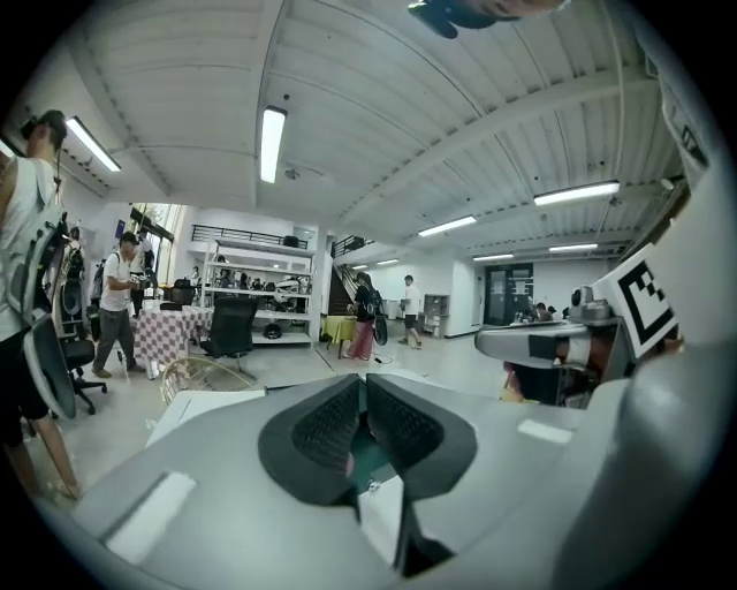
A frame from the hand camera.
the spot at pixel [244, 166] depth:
2.04 m
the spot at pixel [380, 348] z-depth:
3.77 m
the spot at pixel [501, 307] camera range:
5.23 m
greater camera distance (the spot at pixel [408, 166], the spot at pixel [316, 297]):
the spot at pixel [316, 297]
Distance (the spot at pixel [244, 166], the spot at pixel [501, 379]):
5.38 m
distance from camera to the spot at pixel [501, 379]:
2.29 m
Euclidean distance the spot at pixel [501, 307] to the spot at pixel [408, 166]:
5.73 m
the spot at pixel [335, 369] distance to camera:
2.49 m
